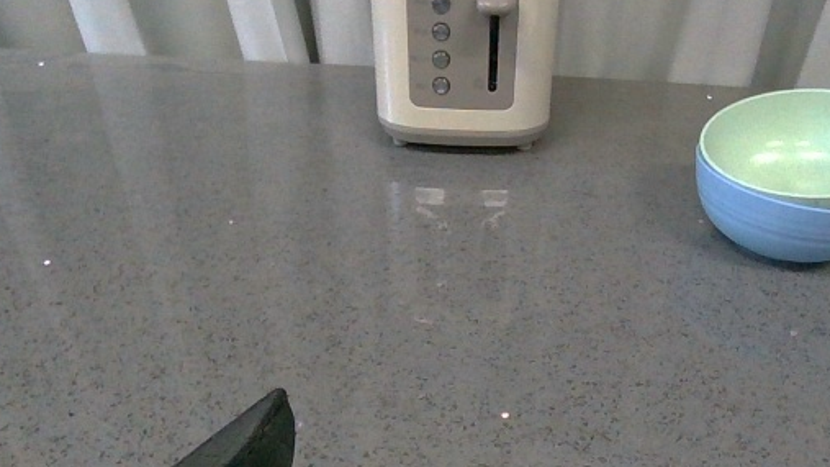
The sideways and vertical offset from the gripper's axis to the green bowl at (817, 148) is 21.8 cm right and 8.2 cm down.
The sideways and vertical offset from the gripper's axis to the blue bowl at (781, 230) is 15.8 cm right and 9.9 cm down.
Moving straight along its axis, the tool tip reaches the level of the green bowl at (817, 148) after 36.7 cm.
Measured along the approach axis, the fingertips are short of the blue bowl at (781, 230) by 26.9 cm.
